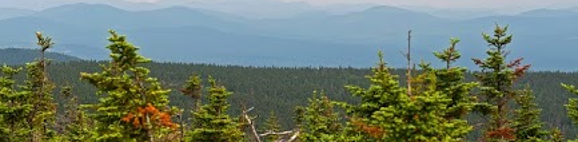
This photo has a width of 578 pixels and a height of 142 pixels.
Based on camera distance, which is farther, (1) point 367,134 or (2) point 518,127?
(2) point 518,127

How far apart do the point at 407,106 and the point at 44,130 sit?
30911 mm

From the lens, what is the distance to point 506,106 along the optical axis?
120ft

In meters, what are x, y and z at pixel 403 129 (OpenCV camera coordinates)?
(3.41, 1.75, 21.82)

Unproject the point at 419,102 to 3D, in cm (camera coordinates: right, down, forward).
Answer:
(399, 96, 2233)

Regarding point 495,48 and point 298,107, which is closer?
point 495,48

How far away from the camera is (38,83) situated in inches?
1774

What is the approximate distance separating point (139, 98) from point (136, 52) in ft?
5.57

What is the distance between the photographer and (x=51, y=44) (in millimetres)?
32053

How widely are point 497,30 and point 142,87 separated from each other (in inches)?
809

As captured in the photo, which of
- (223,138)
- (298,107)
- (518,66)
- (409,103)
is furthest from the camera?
(298,107)

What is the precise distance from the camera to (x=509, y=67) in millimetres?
36429

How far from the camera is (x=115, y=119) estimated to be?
79.2ft

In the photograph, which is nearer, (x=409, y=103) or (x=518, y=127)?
(x=409, y=103)

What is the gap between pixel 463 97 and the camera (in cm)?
3306

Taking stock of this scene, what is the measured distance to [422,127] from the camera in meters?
21.9

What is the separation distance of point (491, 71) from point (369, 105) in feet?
33.9

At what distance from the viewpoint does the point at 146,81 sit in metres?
23.4

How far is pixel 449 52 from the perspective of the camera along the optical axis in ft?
112

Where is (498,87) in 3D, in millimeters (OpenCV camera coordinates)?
(10332, 801, 36347)

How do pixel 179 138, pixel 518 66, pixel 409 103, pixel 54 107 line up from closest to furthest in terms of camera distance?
1. pixel 409 103
2. pixel 179 138
3. pixel 518 66
4. pixel 54 107

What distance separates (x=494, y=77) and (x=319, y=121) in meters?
12.4

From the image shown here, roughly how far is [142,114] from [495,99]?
2042 cm
